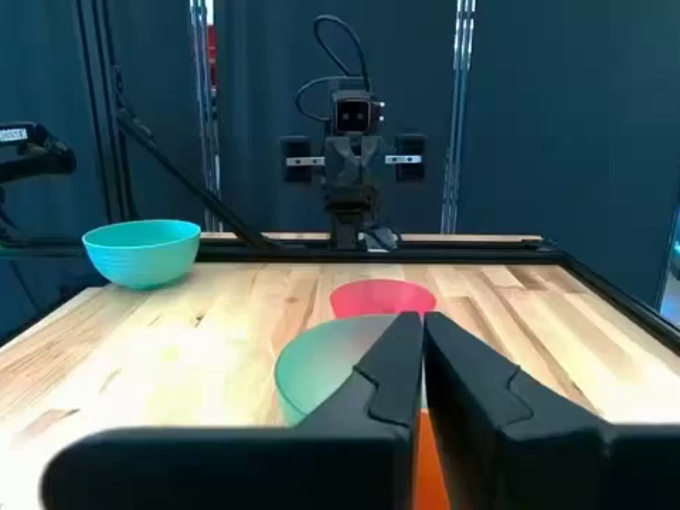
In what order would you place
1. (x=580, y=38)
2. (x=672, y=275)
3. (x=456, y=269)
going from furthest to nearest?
(x=672, y=275) → (x=580, y=38) → (x=456, y=269)

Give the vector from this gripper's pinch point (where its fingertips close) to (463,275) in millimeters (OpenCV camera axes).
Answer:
(176, 14, 607)

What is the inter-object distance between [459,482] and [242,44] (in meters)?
1.648

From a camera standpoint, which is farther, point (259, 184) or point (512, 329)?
point (259, 184)

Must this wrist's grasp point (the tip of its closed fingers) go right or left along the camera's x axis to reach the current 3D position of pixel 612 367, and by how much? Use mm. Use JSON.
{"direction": "right", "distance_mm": 261}

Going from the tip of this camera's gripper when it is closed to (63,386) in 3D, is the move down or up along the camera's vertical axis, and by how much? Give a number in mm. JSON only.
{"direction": "down", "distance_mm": 102}

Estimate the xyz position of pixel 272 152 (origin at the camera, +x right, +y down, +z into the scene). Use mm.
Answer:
(-227, -353, 1617)

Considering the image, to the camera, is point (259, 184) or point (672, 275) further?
point (672, 275)

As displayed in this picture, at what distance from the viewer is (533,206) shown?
1.591m

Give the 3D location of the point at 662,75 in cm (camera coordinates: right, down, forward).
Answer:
(105.4, -58.7, 141.3)

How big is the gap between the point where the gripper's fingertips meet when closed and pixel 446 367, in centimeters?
2.9

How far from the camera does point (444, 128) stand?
1.542 metres

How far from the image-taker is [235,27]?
1508 millimetres

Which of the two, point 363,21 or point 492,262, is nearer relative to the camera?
point 492,262

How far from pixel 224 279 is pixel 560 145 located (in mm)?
1301

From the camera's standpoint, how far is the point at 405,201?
1629mm

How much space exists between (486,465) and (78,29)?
2.569ft

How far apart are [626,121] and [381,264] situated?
4.029 feet

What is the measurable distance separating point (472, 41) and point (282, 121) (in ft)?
2.212

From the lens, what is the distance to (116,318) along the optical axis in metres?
0.581

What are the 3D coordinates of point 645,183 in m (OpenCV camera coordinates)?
(1.068, -0.251, 1.520)

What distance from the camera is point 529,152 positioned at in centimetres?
153.8

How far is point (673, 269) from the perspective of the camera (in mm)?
2926

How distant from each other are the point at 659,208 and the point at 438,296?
1.366 metres

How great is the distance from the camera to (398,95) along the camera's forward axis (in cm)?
152.9

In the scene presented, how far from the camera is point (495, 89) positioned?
149.3 centimetres

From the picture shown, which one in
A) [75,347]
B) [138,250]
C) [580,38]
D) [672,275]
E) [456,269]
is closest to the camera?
[75,347]
